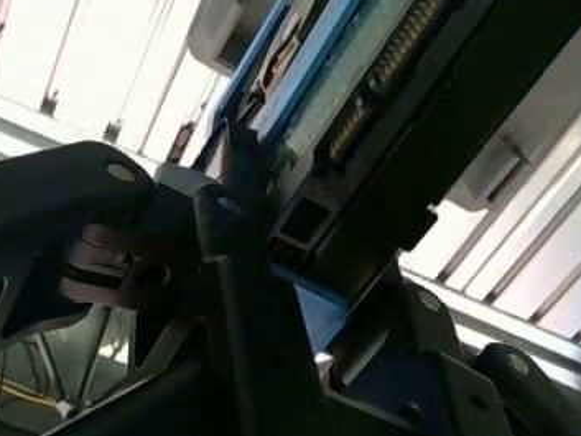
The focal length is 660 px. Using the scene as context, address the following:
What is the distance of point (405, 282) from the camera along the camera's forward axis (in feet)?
0.426

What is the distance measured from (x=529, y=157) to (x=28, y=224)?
13.86 inches

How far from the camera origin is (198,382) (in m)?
0.083

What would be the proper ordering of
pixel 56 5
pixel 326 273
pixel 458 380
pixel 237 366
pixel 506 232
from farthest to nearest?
pixel 506 232
pixel 56 5
pixel 326 273
pixel 458 380
pixel 237 366

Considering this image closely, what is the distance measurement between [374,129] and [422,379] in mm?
41

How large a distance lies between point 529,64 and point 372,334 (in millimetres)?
56

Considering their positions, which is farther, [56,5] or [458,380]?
[56,5]

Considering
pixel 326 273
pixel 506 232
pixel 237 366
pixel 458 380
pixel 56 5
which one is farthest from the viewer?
pixel 506 232

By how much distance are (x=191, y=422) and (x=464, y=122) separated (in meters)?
0.065

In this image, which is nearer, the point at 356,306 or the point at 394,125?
the point at 394,125

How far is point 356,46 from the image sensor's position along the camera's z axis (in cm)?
12.2

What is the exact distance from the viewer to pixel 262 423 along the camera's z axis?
0.072 meters

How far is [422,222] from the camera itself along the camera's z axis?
0.386 feet

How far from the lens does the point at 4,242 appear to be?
0.084m

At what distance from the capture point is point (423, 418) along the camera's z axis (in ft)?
0.320

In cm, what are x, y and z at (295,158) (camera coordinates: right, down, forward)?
(0.1, -1.1, 12.5)

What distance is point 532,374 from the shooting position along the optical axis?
12.0cm

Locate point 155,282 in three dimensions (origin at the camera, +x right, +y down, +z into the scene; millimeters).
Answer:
(-24, 11, 113)

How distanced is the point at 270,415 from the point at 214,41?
0.984 feet

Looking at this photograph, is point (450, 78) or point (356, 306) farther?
point (356, 306)

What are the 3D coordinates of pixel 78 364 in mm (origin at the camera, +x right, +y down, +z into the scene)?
(-521, 360, 1566)

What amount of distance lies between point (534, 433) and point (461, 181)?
1.009 ft

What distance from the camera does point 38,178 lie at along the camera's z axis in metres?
0.096
